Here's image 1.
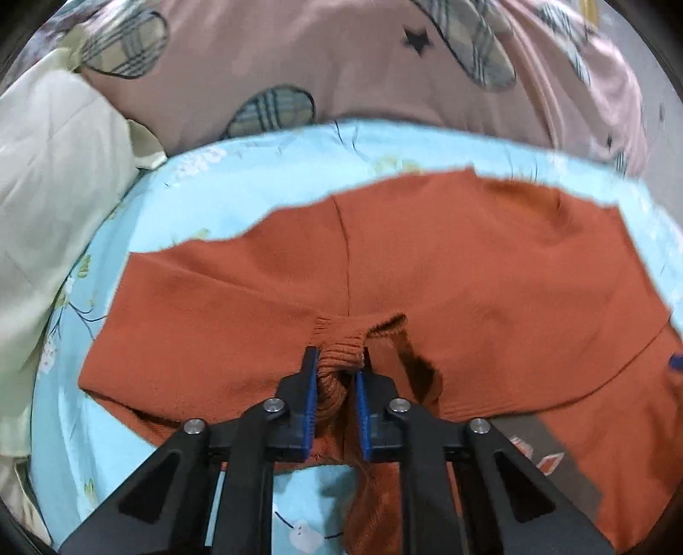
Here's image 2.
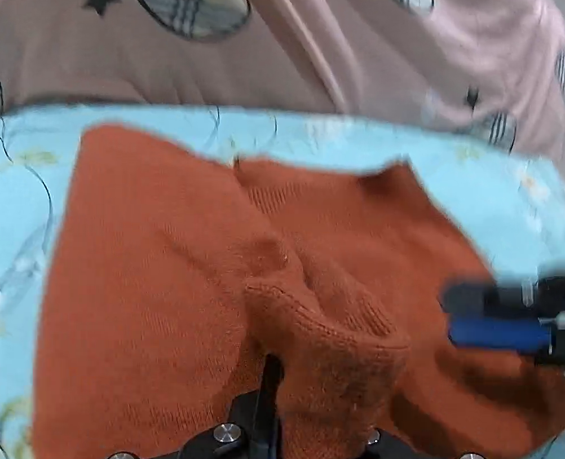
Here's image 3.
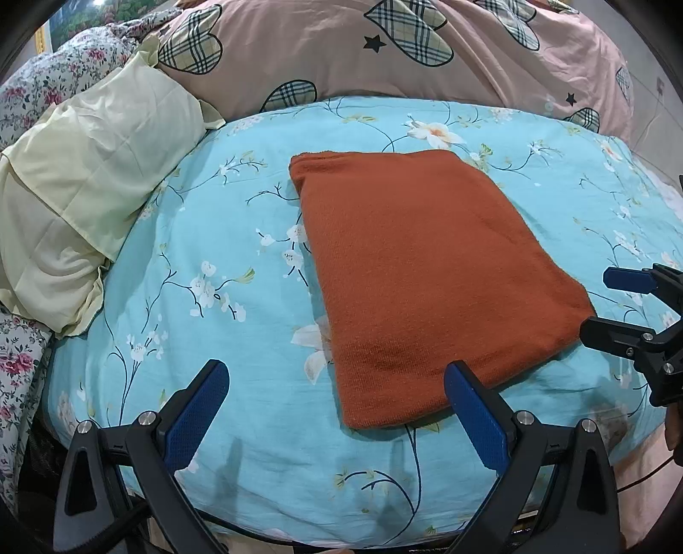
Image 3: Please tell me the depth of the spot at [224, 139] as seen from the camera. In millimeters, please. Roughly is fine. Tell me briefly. I'd say 452 mm.
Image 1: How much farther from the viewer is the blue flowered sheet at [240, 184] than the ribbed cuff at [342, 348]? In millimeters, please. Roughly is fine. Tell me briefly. Roughly 132 mm farther from the camera.
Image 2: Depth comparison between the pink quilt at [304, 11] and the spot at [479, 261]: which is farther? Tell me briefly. the pink quilt at [304, 11]
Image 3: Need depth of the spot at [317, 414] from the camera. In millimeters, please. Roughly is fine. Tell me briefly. Roughly 166 mm from the viewpoint.
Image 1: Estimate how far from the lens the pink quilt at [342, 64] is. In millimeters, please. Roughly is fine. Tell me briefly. That's 244 mm.
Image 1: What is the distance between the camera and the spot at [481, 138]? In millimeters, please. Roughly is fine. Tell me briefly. Around 313 mm.
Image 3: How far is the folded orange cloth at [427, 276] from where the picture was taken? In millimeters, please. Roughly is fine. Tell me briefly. Roughly 189 mm from the viewpoint.
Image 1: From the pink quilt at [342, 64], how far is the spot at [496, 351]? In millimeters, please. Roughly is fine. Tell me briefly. Best guess: 349 mm.
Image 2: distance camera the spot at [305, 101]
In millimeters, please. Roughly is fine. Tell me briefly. Roughly 425 mm from the viewpoint.
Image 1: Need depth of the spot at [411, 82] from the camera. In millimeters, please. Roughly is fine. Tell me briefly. 263 mm.
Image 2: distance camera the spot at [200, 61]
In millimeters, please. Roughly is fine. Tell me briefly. 362 mm.
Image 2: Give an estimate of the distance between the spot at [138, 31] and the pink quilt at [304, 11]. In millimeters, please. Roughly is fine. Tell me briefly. Best guess: 190 mm.
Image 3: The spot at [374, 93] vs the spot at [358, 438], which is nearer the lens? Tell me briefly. The spot at [358, 438], by the look of it.
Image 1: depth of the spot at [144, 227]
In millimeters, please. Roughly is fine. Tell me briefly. It's about 219 mm away.
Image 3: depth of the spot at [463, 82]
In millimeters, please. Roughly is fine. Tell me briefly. That's 406 mm.
